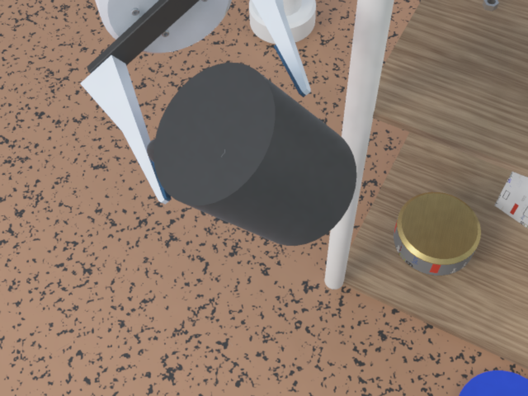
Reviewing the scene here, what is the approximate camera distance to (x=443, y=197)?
69.2 cm

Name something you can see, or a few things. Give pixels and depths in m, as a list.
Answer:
- can (436, 233): 0.670 m

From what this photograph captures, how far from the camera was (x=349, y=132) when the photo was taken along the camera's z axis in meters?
0.46

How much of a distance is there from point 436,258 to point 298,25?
0.36m

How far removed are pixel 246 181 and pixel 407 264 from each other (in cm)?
44.6

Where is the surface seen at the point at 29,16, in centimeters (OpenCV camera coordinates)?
(-32.3, -24.9, 91.0)

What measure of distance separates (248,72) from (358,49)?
0.12 m

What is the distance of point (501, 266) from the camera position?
2.257 ft

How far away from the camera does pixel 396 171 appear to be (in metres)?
0.75

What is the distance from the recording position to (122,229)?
2.400ft

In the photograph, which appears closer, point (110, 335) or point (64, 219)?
point (110, 335)

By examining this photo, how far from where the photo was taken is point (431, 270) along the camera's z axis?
26.41 inches

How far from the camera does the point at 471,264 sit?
69.0 cm

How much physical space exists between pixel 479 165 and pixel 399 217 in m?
0.14

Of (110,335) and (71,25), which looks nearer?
(110,335)

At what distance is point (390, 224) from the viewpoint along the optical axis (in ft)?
2.35

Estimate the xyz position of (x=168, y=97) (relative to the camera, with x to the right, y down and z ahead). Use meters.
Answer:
(-0.119, -0.126, 0.828)

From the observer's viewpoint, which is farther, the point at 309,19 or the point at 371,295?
the point at 309,19
